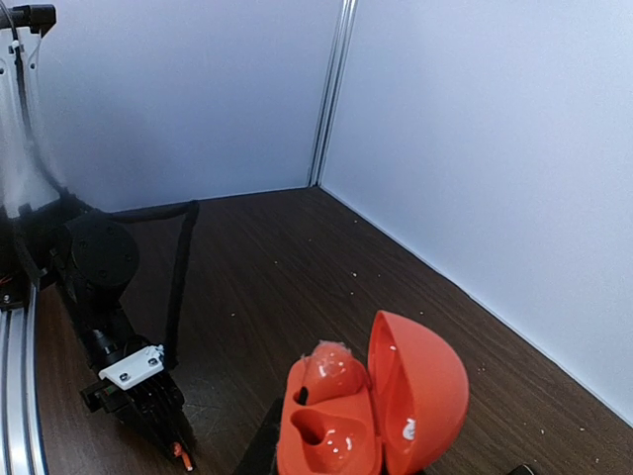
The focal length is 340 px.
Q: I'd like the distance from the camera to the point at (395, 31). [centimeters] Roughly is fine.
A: The range from the camera to the point at (395, 31) is 66 cm.
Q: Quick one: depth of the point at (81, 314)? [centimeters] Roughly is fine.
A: In this image, the depth of the point at (81, 314) is roughly 24 cm.
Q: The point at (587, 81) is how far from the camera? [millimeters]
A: The range from the camera to the point at (587, 81) is 380 mm.
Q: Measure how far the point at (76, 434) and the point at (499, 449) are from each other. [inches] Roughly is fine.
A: The point at (499, 449) lies at a distance from the point at (76, 434) of about 19 in.
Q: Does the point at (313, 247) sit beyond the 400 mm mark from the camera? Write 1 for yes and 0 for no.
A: 1
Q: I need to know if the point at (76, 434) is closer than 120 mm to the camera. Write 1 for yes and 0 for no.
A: 0
